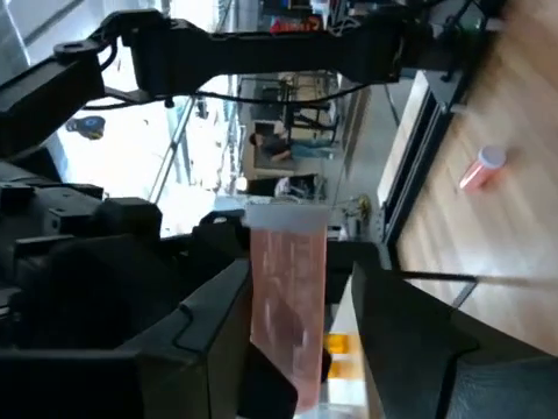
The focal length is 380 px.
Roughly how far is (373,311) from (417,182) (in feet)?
1.862

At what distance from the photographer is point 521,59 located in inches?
14.92

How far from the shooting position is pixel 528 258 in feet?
1.147

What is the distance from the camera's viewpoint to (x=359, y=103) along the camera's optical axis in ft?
14.648

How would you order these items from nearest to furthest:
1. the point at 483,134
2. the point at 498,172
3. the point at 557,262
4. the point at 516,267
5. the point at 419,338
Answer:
the point at 419,338 → the point at 557,262 → the point at 516,267 → the point at 498,172 → the point at 483,134

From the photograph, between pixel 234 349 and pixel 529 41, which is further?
pixel 529 41

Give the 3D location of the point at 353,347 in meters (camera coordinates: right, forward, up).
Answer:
(0.080, 0.402, -0.147)

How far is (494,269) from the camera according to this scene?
0.400m

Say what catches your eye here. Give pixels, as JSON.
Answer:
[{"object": "pink-red bottle", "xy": [290, 290]}]

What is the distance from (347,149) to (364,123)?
70.4 centimetres

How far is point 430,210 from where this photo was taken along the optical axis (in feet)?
1.899

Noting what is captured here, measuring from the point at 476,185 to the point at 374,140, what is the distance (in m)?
3.542

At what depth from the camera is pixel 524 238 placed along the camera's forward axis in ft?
1.171

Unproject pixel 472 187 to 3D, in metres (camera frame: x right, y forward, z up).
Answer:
(0.231, 0.451, 0.026)

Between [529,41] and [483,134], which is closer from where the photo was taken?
[529,41]

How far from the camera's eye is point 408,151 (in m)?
0.634

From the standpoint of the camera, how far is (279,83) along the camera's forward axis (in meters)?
5.446

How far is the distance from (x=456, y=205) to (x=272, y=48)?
0.307 m
